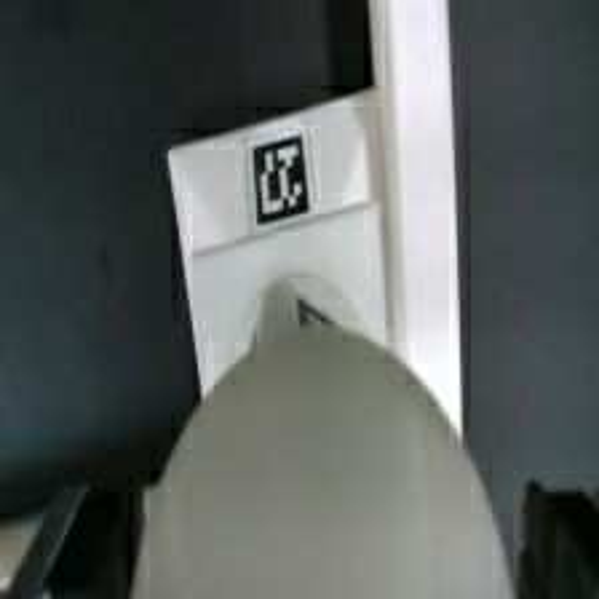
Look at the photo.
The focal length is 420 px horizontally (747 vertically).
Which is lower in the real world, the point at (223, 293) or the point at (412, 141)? The point at (412, 141)
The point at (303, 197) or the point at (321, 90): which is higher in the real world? The point at (303, 197)
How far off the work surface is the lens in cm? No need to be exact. Roughly 19cm
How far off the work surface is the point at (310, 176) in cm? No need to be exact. Roughly 2cm
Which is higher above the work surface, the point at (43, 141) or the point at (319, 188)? The point at (319, 188)
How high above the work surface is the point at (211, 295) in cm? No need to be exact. Roughly 6cm
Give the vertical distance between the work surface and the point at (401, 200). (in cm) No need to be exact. Roughly 3cm
